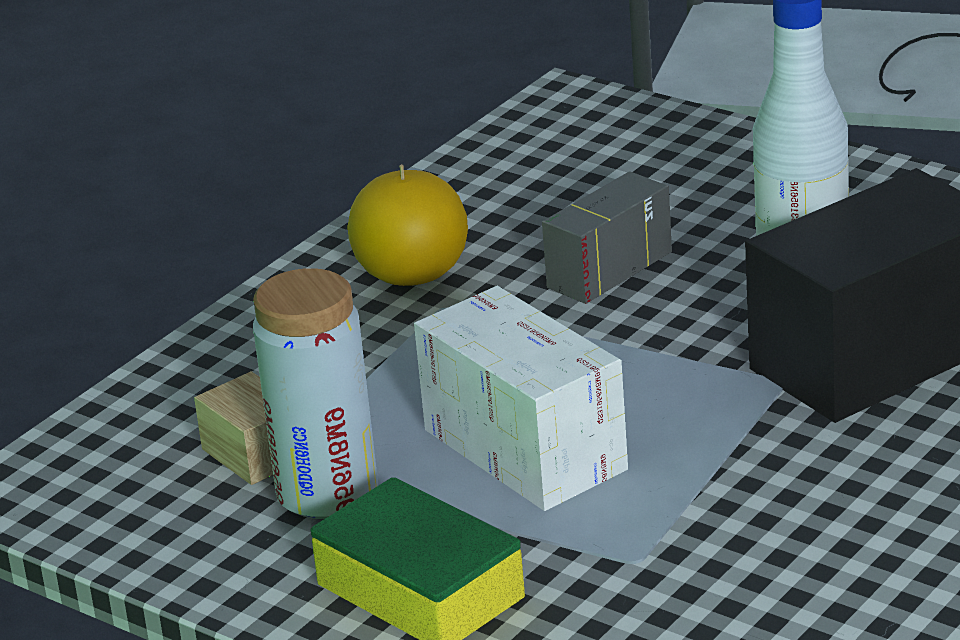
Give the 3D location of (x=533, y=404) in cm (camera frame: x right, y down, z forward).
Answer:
(3.1, 4.9, 169.0)

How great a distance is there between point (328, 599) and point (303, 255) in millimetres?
409

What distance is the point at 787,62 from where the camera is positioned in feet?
5.89

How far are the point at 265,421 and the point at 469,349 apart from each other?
13.4 centimetres

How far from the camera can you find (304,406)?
1.69m

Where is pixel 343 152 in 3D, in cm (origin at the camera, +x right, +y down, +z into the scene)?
(-18.0, -22.1, 380.7)

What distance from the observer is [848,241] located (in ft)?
5.87

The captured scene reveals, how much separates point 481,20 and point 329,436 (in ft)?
8.12

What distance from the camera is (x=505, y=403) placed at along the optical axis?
5.633ft

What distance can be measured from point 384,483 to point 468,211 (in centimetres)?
40.4

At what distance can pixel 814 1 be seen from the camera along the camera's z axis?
1.77 metres

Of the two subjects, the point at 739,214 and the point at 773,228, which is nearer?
the point at 773,228

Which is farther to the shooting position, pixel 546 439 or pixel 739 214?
pixel 739 214

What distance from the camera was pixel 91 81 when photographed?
405.2 centimetres

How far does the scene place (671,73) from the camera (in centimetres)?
335.2

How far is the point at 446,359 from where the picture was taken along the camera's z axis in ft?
5.76

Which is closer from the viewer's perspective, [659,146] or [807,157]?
[807,157]
